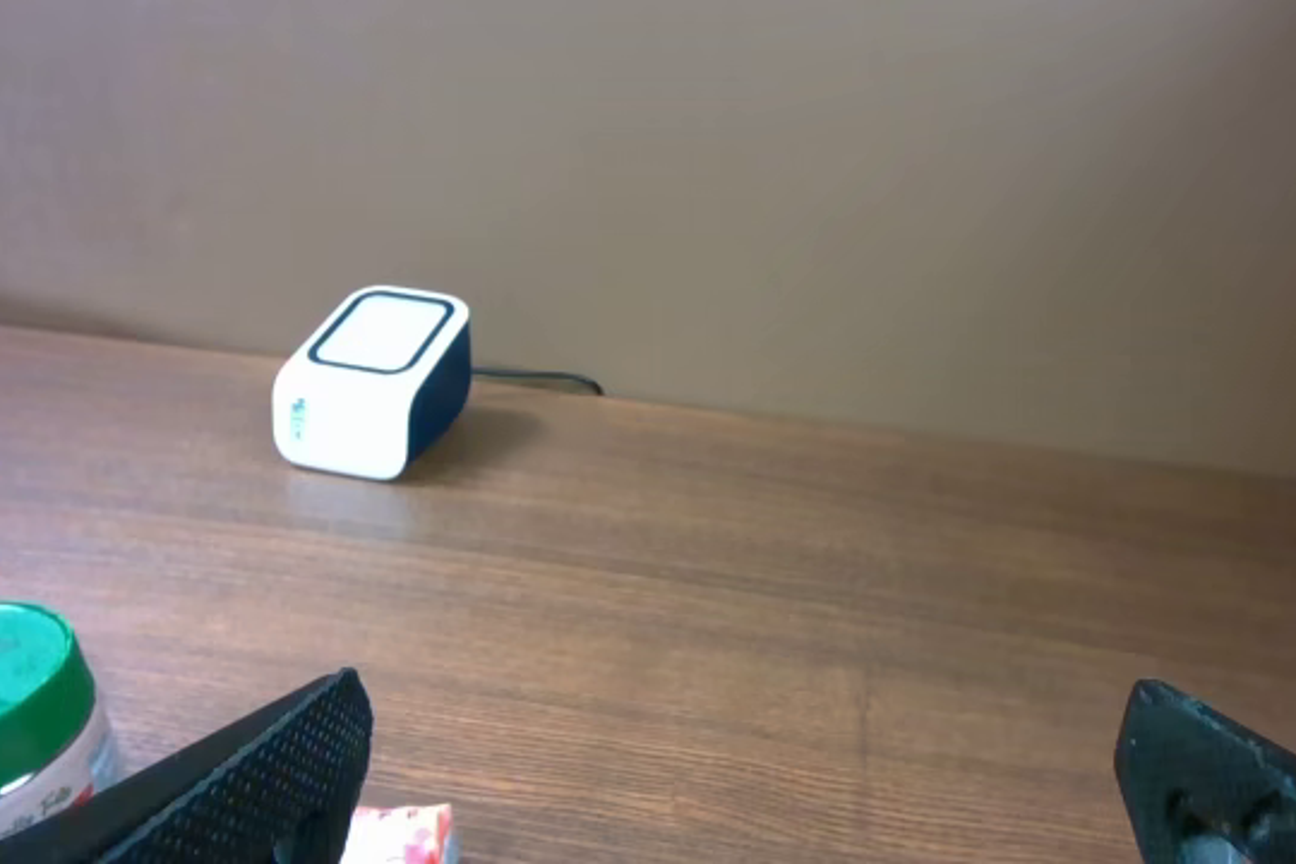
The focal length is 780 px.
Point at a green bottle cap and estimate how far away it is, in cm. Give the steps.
Pixel: (39, 685)
Endpoints: (39, 608), (39, 769)
Size in the image = 769 - 608 = 161 px
Real size ≈ 4.8 cm
Distance from the camera = focal length · real size / size in the image = 780 · 4.8 / 161 = 23.3 cm
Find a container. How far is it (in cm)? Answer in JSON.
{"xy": [49, 745], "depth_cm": 21.5}
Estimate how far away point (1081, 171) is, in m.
0.555
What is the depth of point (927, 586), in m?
0.448
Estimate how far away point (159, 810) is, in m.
0.062
